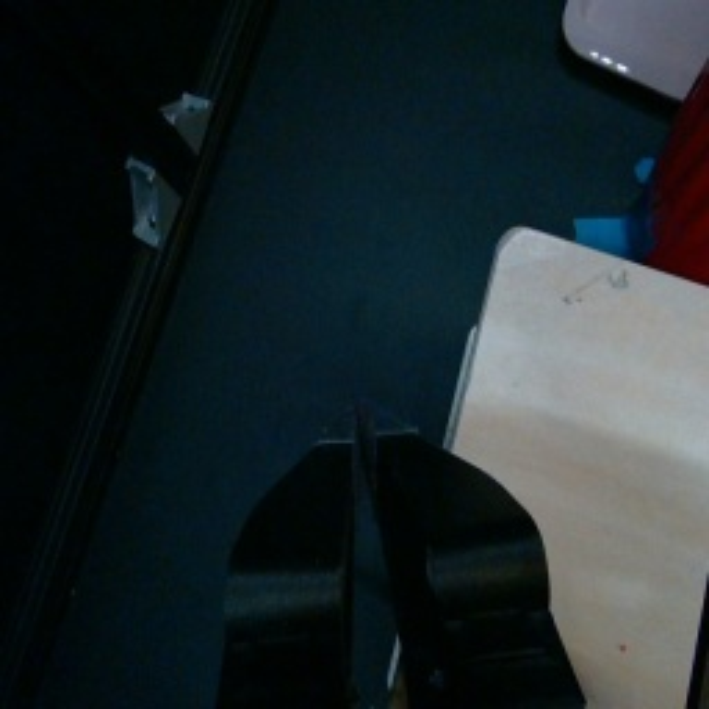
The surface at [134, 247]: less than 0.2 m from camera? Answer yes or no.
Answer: No
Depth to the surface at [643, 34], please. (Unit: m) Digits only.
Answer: 0.318
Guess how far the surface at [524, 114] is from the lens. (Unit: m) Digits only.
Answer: 0.328
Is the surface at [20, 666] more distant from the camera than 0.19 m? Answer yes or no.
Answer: Yes
